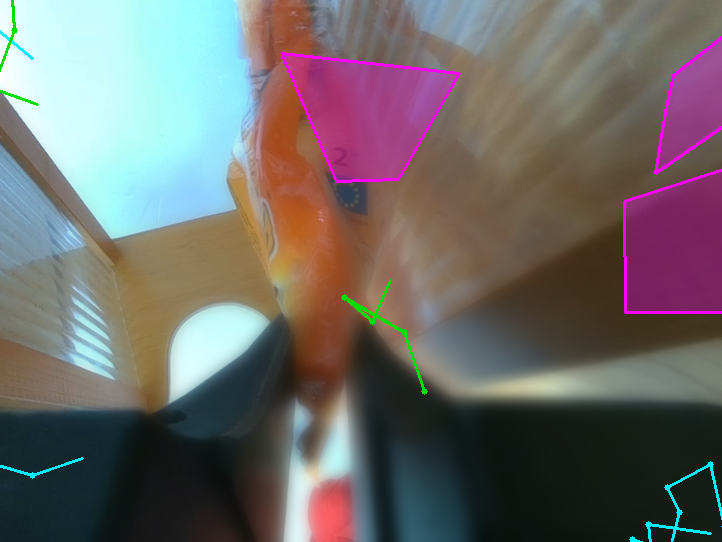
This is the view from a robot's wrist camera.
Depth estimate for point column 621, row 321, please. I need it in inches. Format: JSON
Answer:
{"estimate_in": 3.1}
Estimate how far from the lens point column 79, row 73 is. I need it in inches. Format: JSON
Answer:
{"estimate_in": 17.1}
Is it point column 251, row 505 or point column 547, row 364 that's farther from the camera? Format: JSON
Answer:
{"estimate": "point column 547, row 364"}
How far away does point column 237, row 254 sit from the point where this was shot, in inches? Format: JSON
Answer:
{"estimate_in": 15.8}
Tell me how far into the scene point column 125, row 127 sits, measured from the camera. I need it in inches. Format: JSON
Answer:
{"estimate_in": 17.5}
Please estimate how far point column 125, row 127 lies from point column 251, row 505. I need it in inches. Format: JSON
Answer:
{"estimate_in": 18.2}
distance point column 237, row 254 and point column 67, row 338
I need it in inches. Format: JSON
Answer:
{"estimate_in": 7.2}
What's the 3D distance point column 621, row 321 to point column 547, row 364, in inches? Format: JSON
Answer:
{"estimate_in": 0.9}
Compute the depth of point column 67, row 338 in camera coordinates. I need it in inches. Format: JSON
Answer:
{"estimate_in": 9.1}
